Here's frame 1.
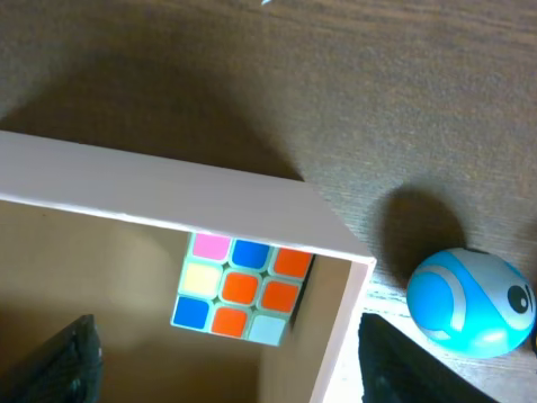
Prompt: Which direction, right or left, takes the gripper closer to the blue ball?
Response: right

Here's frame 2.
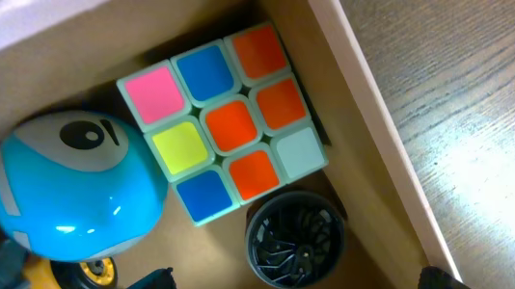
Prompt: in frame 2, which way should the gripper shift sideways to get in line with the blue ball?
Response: left

